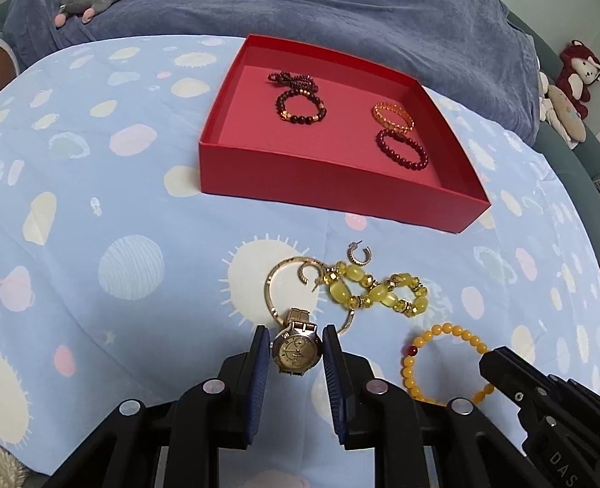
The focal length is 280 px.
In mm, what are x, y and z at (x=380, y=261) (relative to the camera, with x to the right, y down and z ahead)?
(61, 13, 208)

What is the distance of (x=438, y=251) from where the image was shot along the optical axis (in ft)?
0.76

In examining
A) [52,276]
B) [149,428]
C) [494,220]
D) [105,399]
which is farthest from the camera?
[494,220]

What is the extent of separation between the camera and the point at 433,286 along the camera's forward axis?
0.21m

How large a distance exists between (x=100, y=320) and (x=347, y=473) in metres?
0.18

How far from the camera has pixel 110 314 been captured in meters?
0.14

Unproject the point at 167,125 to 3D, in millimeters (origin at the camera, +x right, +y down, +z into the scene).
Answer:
(-124, -114, 232)

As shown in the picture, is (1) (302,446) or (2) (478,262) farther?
(2) (478,262)

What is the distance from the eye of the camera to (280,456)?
0.410 feet

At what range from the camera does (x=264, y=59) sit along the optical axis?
1.029 ft

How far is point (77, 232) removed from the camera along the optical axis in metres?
0.16

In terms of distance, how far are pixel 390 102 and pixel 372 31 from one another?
653 mm

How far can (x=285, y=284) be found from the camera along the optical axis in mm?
181

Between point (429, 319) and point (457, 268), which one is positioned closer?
point (429, 319)

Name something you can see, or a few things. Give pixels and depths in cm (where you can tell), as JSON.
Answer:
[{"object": "gold wristwatch", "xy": [296, 352], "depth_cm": 11.8}, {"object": "red tray", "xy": [331, 186], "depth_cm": 19.6}, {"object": "figure eight", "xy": [379, 289], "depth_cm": 18.6}, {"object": "gold bangle", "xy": [274, 282]}, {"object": "blue blanket", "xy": [340, 2]}]

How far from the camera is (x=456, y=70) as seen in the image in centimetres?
79.6

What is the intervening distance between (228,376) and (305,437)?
0.09 meters

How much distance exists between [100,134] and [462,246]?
367 millimetres
